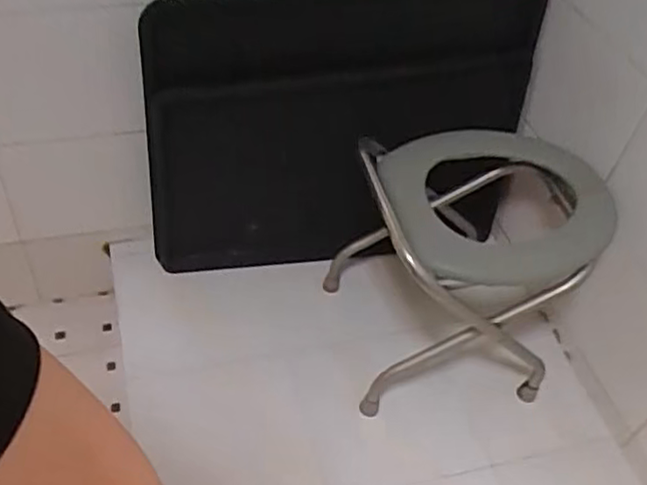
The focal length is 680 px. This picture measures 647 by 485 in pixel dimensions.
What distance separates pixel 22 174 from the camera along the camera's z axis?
123.1 centimetres

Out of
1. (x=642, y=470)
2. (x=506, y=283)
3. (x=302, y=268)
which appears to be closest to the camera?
(x=506, y=283)

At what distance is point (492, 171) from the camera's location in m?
1.171

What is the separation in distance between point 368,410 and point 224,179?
553 mm

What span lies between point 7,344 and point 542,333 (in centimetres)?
118.8

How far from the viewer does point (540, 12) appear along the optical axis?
108.5cm

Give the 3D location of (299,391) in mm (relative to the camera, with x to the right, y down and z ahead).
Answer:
(-43, 270, 1223)

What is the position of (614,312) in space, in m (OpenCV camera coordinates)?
(0.500, 0.120, 1.186)

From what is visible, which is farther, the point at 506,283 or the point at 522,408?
the point at 522,408

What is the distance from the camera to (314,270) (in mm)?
1352

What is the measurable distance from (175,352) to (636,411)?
79.8cm

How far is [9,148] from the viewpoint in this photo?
120.1 centimetres

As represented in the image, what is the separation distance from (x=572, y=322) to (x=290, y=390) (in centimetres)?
53.2

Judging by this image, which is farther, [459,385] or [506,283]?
[459,385]

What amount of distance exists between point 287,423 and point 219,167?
0.530 meters

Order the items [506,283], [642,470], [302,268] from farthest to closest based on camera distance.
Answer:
[302,268]
[642,470]
[506,283]

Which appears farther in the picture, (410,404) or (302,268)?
(302,268)

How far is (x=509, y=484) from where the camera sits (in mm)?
1168

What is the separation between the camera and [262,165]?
4.356 feet

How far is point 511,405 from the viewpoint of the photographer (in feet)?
4.087

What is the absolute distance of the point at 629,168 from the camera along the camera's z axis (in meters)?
1.056

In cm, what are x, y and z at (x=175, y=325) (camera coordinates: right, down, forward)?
(-27.4, 15.3, 124.2)

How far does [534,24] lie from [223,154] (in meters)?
0.615
